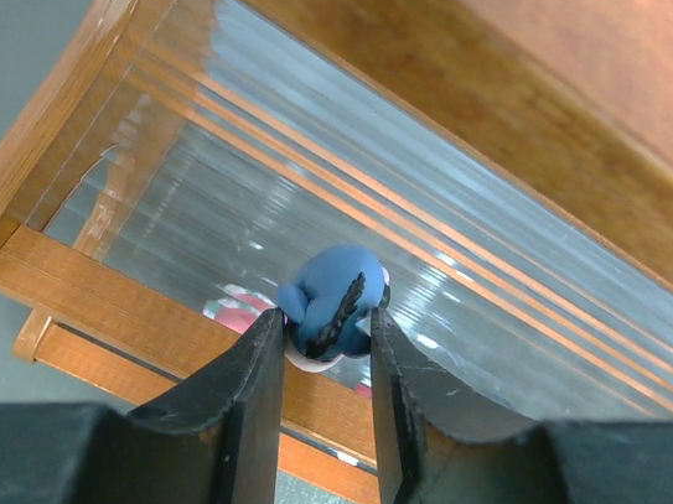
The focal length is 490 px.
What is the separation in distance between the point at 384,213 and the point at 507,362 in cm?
15.1

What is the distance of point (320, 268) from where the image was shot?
15.4 centimetres

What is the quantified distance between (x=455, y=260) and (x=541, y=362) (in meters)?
0.112

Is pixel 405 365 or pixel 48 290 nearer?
pixel 405 365

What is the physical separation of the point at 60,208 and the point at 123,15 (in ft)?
0.220

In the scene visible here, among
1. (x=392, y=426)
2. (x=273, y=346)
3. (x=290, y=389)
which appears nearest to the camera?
(x=392, y=426)

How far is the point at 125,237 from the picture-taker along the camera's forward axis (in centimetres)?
28.9

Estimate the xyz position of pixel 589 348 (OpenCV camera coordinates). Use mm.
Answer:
(198, 76, 380)

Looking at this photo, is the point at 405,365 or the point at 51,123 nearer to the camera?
the point at 405,365

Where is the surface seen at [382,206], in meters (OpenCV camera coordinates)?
(0.030, -0.031, 0.326)

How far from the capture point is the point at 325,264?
6.05 inches

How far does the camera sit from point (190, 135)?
29.9 centimetres

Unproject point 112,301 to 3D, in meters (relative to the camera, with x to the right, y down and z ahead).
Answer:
(-0.068, 0.015, 0.145)

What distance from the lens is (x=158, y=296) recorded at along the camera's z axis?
15.0cm

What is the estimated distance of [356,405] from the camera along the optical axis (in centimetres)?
16.6

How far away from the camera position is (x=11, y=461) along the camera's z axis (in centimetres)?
3.1

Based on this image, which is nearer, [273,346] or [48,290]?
[273,346]

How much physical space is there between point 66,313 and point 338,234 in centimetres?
20.6

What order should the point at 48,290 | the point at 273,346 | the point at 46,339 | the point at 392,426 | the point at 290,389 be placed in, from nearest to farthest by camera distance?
the point at 392,426
the point at 273,346
the point at 48,290
the point at 290,389
the point at 46,339

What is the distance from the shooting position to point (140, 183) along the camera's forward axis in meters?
0.277

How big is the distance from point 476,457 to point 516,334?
348 mm

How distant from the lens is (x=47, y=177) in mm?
141

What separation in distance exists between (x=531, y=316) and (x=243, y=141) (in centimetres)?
24.6
